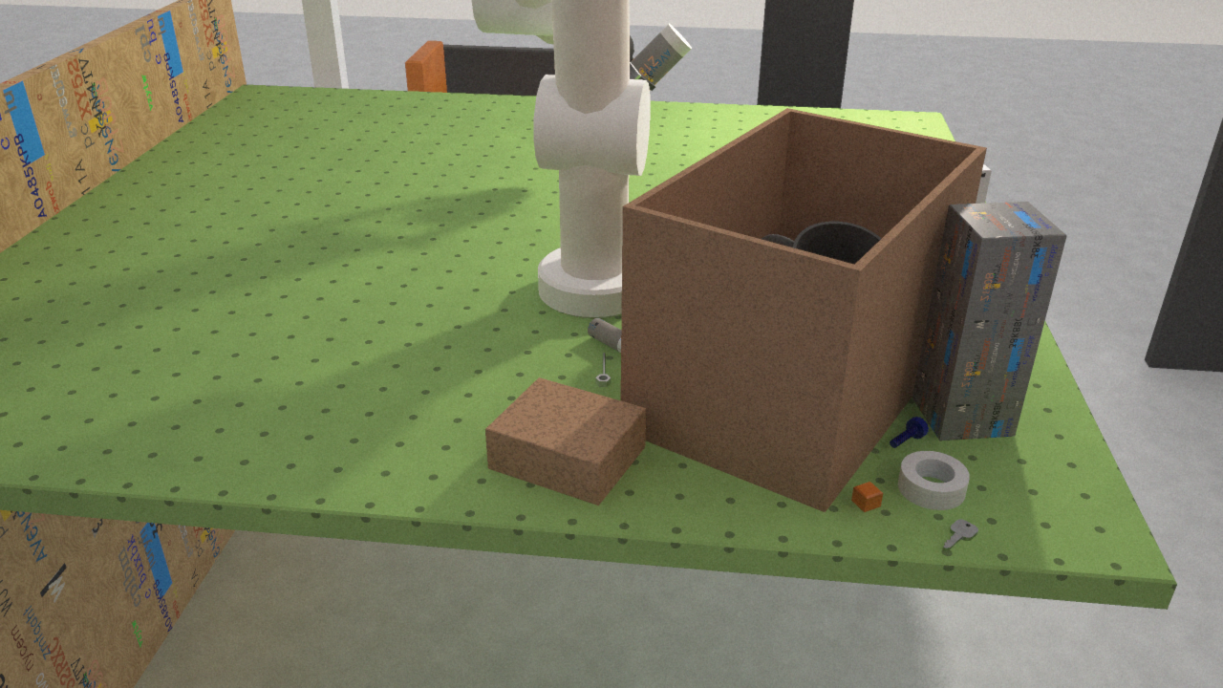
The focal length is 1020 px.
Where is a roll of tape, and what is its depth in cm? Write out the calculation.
Position in the image: (929, 489)
Edge pixels: (900, 472), (966, 488)
Span in pixels = √((966 - 900)² + (488 - 472)²) = 68 px
True span ≈ 5.3 cm
Distance from the camera = focal length × true span / span in pixels = 1020 × 5.3 / 68 = 79.5 cm
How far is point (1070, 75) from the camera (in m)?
4.446
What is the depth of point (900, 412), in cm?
94.9
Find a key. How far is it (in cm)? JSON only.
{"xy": [960, 533], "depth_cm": 80.0}
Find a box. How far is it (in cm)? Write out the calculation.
Position in the image: (986, 318)
Edge pixels: (966, 439), (1011, 202)
Span in pixels = √((1011 - 966)² + (439 - 202)²) = 241 px
True span ≈ 21.2 cm
Distance from the camera = focal length × true span / span in pixels = 1020 × 21.2 / 241 = 89.7 cm
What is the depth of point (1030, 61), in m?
4.637
